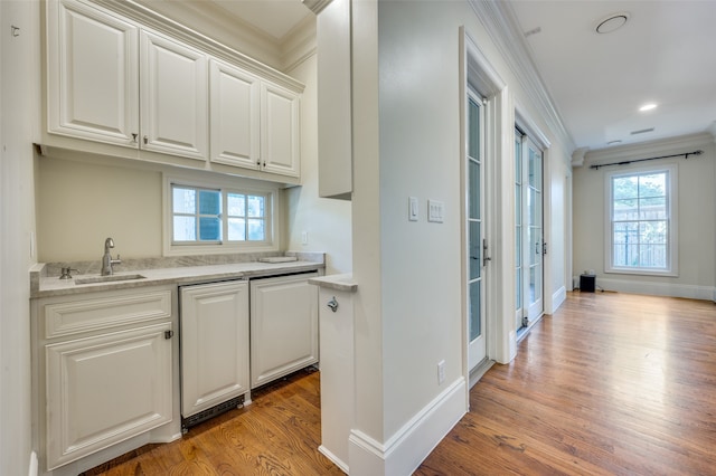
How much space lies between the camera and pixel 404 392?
136 centimetres

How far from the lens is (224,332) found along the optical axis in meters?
1.89

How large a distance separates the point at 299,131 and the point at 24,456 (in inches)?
98.0

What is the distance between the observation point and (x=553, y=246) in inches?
163

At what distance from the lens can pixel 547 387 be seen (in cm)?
214

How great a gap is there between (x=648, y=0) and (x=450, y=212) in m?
2.21

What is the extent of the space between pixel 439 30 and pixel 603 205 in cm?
612

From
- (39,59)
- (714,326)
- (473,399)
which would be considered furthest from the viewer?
(714,326)

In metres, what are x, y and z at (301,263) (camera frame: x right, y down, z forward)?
(-0.49, 0.22, 2.61)

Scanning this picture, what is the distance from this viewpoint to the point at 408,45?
1400 mm

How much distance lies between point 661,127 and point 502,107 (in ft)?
14.1

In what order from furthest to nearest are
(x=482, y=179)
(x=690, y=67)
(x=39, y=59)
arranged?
1. (x=690, y=67)
2. (x=482, y=179)
3. (x=39, y=59)

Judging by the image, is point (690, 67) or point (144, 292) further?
point (690, 67)

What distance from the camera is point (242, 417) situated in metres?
1.87

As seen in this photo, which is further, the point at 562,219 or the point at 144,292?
the point at 562,219

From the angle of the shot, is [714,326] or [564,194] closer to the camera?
[714,326]

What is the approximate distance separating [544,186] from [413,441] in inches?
148

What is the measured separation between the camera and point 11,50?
0.93m

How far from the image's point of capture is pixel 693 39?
2.54m

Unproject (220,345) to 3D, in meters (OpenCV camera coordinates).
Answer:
(-0.86, 0.68, 1.88)

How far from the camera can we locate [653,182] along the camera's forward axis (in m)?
5.44

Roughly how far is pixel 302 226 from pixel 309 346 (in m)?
1.07

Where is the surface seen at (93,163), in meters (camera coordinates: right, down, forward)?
(-1.69, -0.48, 1.92)
